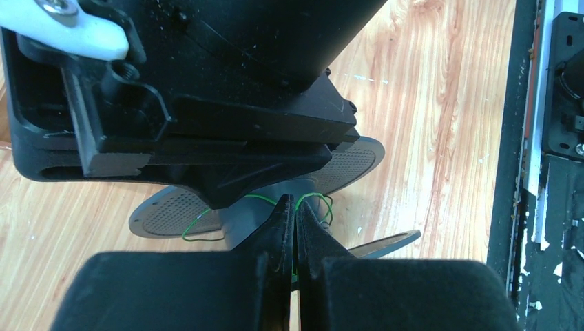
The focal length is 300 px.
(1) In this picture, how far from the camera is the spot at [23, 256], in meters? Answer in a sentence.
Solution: The depth of the spot at [23, 256] is 0.340 m.
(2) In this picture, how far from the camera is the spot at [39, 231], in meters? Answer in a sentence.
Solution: The depth of the spot at [39, 231] is 0.347 m.
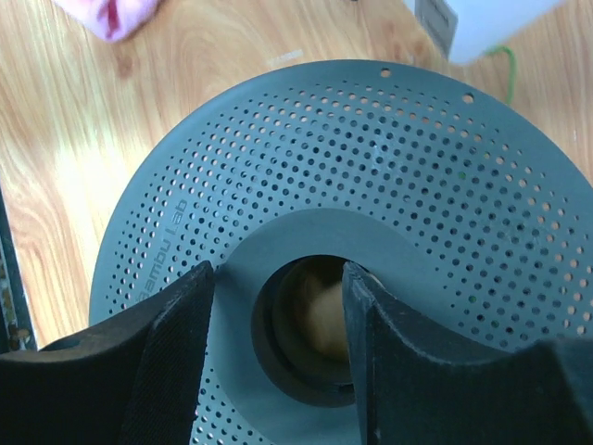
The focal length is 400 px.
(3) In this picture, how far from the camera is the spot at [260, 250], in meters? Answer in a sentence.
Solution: The depth of the spot at [260, 250] is 0.151 m.
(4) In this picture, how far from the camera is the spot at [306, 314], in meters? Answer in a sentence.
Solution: The depth of the spot at [306, 314] is 0.169 m.
